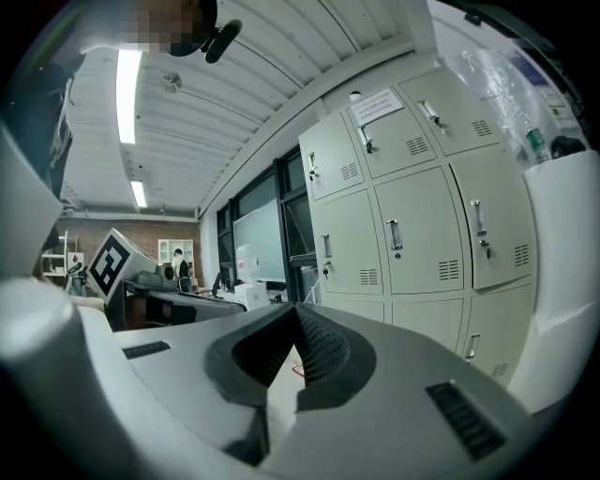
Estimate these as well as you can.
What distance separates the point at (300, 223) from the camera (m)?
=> 1.834 meters, roughly.
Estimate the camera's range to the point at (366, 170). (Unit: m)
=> The point at (366, 170) sits about 0.522 meters away.
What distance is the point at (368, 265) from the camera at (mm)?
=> Maybe 516 millimeters.
